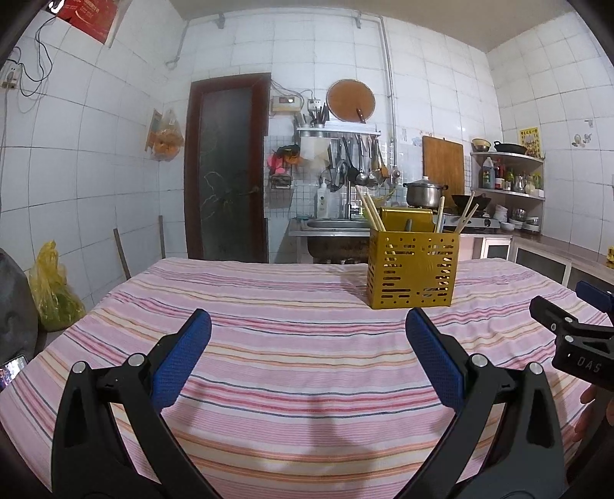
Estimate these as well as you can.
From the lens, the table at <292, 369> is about 9 in away.
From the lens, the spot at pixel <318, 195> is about 63 in away.
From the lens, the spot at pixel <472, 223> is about 49 in away.
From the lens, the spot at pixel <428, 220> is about 16 in away.
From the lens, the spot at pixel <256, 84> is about 58 in away.
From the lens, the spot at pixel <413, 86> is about 59 in away.
